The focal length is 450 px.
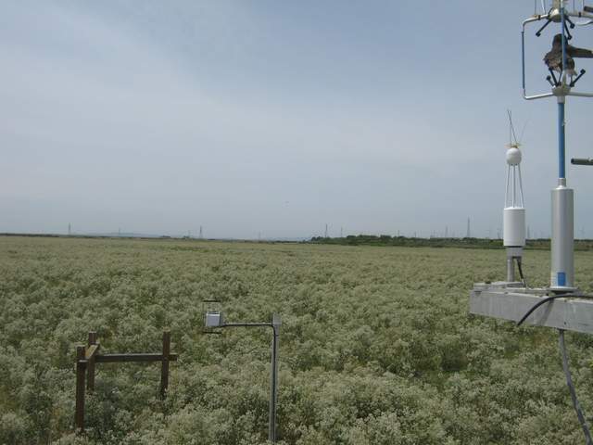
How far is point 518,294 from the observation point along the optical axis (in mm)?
3174

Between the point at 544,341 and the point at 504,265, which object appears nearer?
the point at 544,341

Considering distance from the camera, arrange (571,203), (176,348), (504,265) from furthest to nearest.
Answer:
(504,265) → (176,348) → (571,203)

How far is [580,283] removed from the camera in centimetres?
2342

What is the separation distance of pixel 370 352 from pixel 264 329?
3466mm

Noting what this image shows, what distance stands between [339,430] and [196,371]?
3.44 metres

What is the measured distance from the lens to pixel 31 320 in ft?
44.2

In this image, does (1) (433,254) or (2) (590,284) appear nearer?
(2) (590,284)

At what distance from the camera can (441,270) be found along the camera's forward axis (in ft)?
107

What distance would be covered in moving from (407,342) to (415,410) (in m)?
4.57

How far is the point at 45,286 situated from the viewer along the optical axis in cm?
1828

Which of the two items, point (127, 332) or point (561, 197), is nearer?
point (561, 197)

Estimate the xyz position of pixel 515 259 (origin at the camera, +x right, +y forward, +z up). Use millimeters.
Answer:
(1817, 3744, -303)

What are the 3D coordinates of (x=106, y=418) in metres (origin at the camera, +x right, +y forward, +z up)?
(-3.17, 7.52, -3.27)

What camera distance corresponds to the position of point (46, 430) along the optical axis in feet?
24.2

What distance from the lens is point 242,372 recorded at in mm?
9188

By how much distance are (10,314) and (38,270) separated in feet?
31.7

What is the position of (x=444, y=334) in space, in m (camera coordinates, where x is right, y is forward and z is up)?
(4.45, 13.60, -3.36)

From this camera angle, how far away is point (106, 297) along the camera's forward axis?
16.8 m

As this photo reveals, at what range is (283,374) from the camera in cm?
888

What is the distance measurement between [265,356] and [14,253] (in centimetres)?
3385

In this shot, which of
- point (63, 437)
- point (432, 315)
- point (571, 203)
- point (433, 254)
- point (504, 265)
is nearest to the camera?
point (571, 203)

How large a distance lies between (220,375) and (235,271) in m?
18.7
